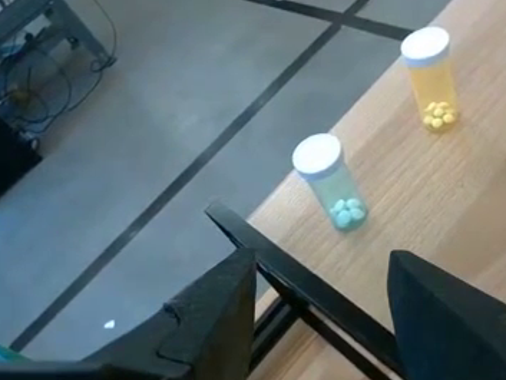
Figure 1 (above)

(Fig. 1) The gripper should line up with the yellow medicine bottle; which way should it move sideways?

right

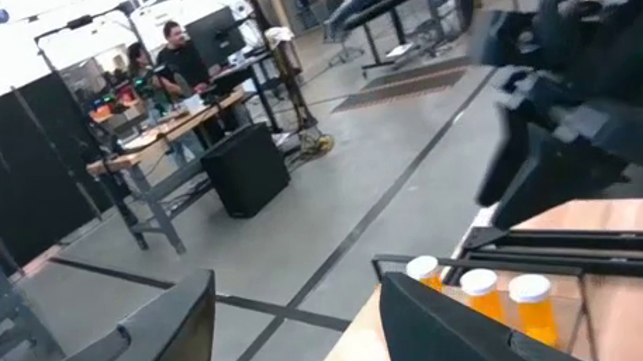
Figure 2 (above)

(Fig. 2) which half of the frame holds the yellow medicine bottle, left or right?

right

